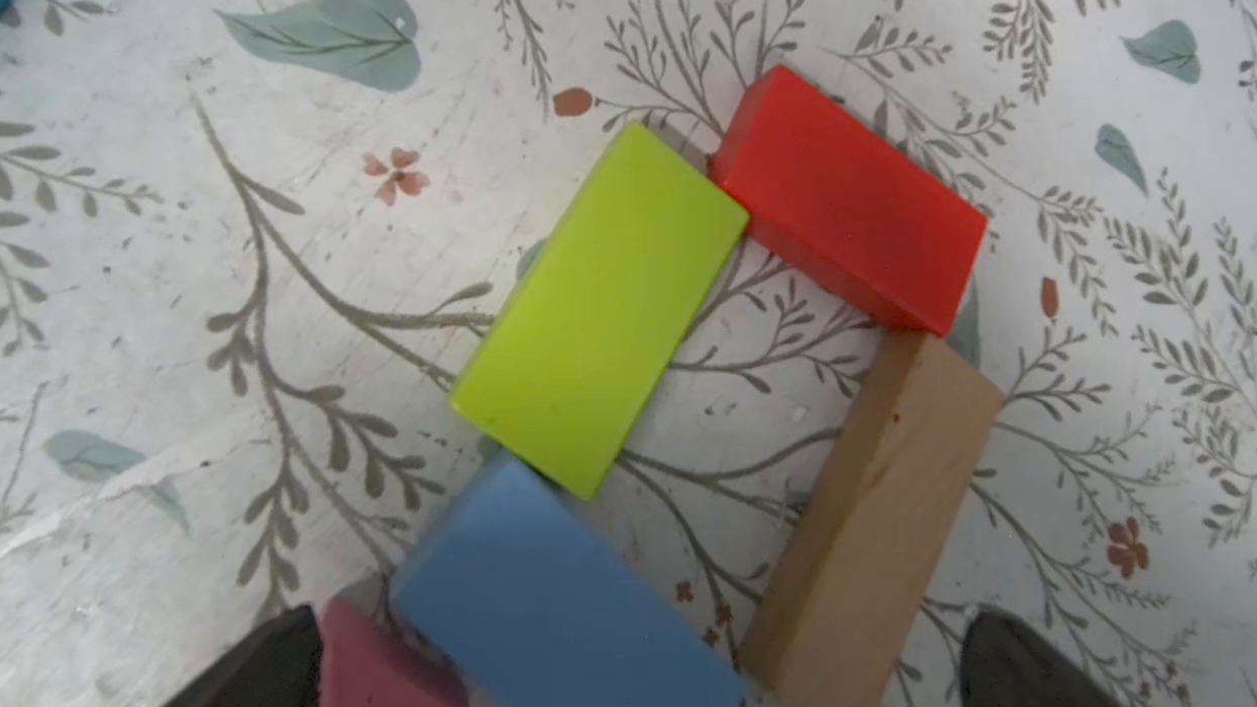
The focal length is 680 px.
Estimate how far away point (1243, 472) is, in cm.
19.5
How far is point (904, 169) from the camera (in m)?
0.149
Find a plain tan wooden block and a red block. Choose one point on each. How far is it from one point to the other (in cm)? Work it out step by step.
Plain tan wooden block: at (860, 560), depth ~ 13.7 cm
Red block: at (854, 212), depth ~ 14.4 cm
Offset in the image plane ~ 6.5 cm
Depth offset = 14.4 - 13.7 = 0.7 cm
Straight-line distance = sqrt(offset in the image plane**2 + depth offset**2) = sqrt(6.5**2 + 0.7**2) = 6.5 cm
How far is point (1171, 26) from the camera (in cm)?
20.5
